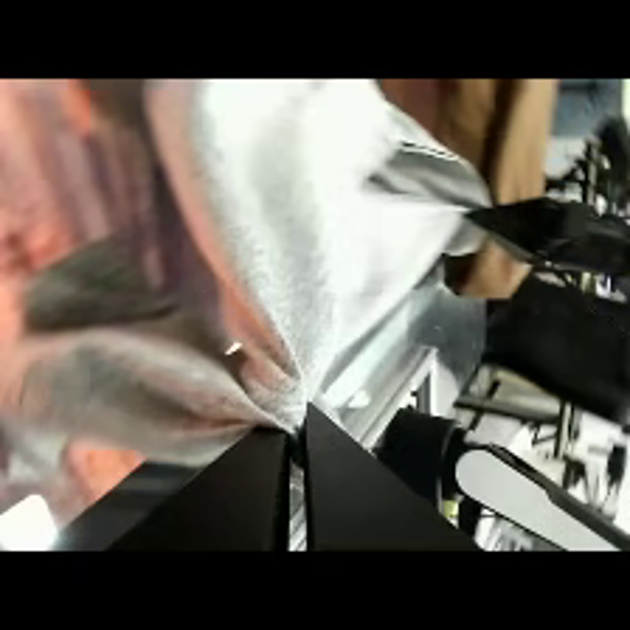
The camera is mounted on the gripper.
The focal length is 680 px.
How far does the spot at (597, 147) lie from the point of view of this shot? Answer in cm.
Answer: 241.3 centimetres
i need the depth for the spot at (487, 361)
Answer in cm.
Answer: 199.7 centimetres
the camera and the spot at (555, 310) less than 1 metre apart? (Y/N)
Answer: N
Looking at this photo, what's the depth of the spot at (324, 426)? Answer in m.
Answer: 0.150 metres
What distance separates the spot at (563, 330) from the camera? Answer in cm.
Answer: 179.5 centimetres
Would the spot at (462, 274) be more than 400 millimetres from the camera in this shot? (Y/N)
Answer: Y
